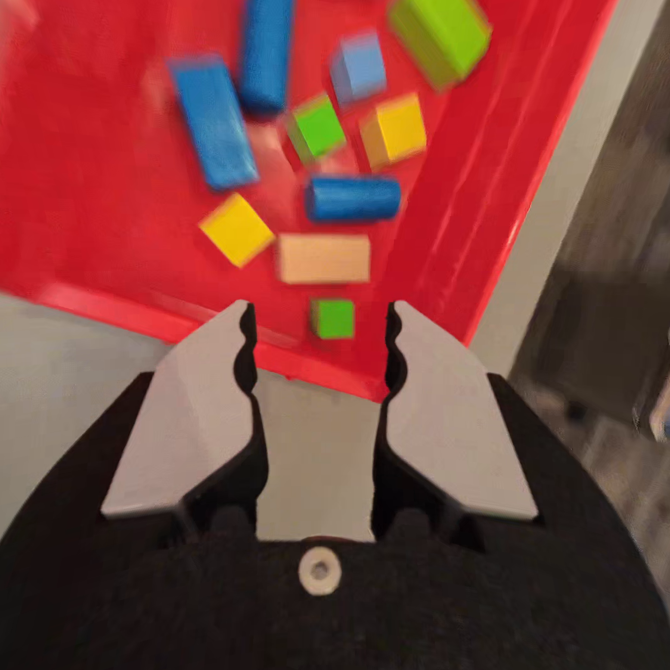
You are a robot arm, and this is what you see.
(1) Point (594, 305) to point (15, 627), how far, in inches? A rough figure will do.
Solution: Around 57 inches, point to point.
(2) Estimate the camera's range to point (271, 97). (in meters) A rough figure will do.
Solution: Point (271, 97) sits about 0.19 meters away.
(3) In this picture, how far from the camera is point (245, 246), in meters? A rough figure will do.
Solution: Roughly 0.21 meters from the viewpoint.
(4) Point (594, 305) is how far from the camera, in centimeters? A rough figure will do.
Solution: About 118 centimeters from the camera.
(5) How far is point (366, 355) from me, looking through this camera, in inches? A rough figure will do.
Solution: Approximately 10 inches.
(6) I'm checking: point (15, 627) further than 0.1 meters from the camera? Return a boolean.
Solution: false
